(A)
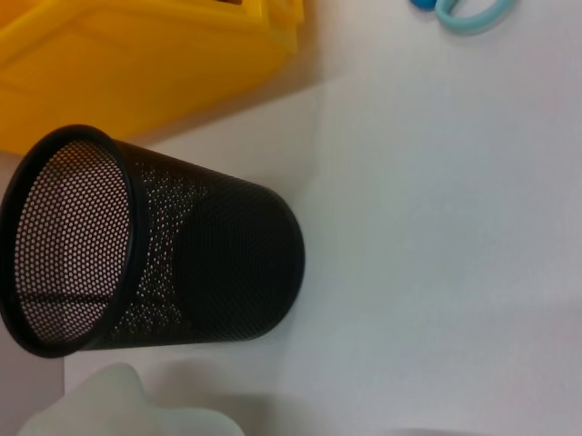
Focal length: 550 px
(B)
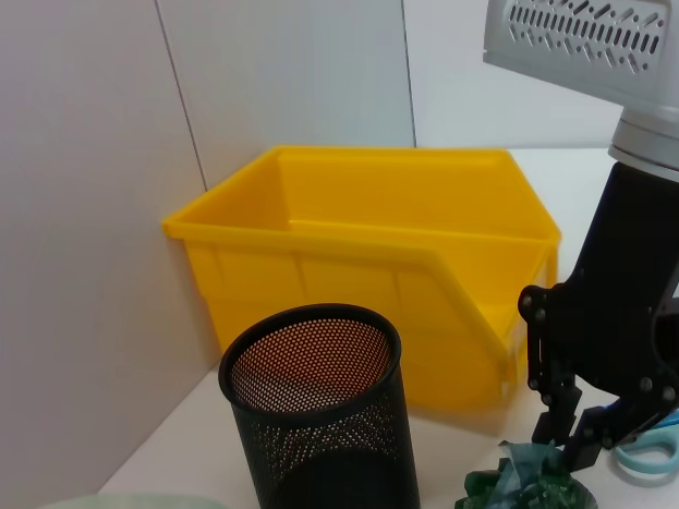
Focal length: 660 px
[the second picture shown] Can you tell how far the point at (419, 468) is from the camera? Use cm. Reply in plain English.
Approximately 36.3 centimetres.

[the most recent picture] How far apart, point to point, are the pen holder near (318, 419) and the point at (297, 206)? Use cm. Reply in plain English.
I'd say 28.3 centimetres.

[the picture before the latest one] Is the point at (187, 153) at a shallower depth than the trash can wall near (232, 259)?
no

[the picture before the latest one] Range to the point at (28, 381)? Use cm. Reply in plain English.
Somewhere near 32.7 centimetres.

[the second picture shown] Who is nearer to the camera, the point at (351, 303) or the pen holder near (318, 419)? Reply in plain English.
the pen holder near (318, 419)

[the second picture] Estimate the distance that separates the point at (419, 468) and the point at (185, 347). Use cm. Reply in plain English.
Approximately 17.7 centimetres.

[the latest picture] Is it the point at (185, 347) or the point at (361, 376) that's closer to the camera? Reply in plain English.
The point at (361, 376), by the look of it.

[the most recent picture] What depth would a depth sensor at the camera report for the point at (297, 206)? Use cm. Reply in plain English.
That's 52.3 centimetres.

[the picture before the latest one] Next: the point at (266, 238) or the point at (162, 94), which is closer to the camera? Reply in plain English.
Closer: the point at (266, 238)

